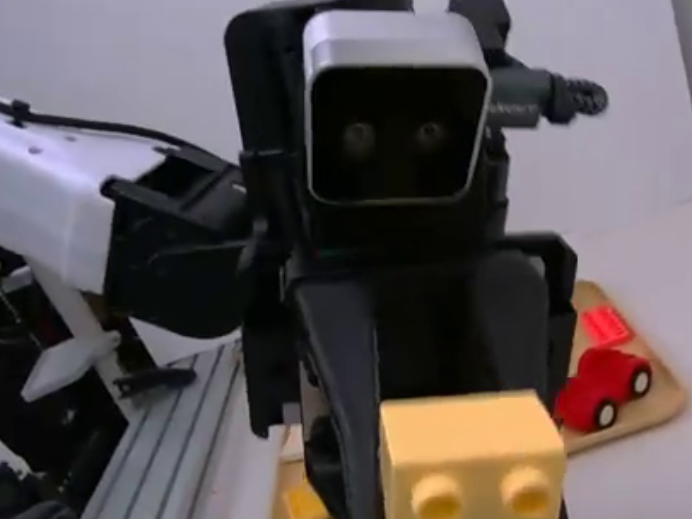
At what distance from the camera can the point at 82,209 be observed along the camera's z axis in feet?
0.877

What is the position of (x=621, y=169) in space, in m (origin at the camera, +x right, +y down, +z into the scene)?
(0.354, -0.115, 0.845)

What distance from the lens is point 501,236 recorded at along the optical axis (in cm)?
20.3

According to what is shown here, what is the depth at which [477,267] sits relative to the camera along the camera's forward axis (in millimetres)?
181

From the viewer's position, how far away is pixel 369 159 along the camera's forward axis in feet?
0.535

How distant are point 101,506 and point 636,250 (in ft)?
2.211

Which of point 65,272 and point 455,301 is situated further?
point 65,272

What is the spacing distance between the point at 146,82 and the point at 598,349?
1.904ft

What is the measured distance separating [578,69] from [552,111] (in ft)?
2.284

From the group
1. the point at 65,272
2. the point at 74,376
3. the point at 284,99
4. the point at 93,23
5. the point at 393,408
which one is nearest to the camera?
the point at 393,408

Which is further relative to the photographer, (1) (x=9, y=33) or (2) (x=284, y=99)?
(1) (x=9, y=33)

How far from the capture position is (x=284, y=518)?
605 mm

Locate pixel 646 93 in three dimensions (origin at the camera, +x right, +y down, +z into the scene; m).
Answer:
(0.371, -0.206, 0.812)

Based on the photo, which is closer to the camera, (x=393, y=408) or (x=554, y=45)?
(x=393, y=408)

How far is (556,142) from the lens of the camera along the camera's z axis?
0.832 meters

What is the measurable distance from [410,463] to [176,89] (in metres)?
0.760

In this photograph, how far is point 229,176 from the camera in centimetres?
29.7

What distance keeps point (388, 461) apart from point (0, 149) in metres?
0.230

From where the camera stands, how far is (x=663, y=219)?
0.838 metres

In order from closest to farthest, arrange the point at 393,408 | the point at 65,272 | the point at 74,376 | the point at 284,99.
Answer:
the point at 393,408 → the point at 284,99 → the point at 65,272 → the point at 74,376

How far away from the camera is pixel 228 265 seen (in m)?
0.262

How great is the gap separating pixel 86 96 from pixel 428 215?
717 mm

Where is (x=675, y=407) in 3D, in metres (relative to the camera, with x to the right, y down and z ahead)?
(0.270, 0.121, 0.526)
